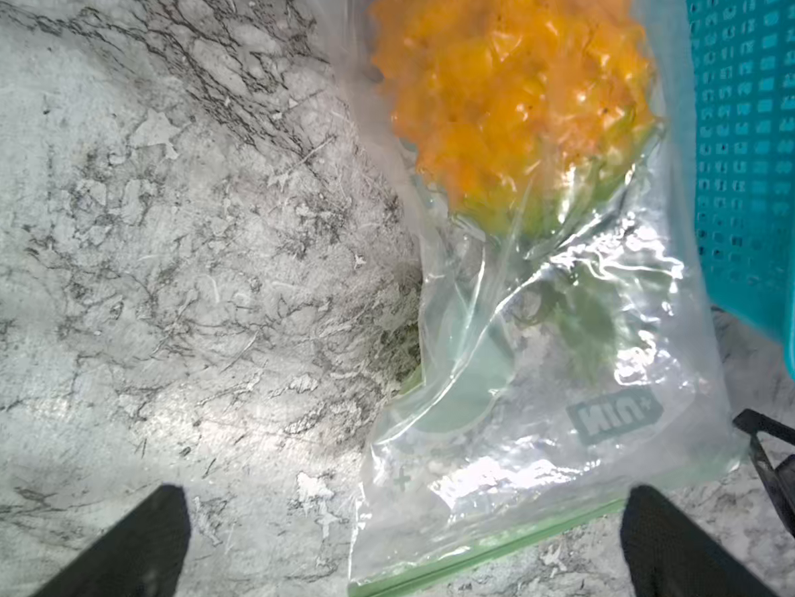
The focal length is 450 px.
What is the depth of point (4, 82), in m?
0.190
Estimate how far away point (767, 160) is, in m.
0.247
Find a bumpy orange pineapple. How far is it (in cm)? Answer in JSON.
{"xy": [512, 66], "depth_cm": 16.3}
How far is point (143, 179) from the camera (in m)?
0.215
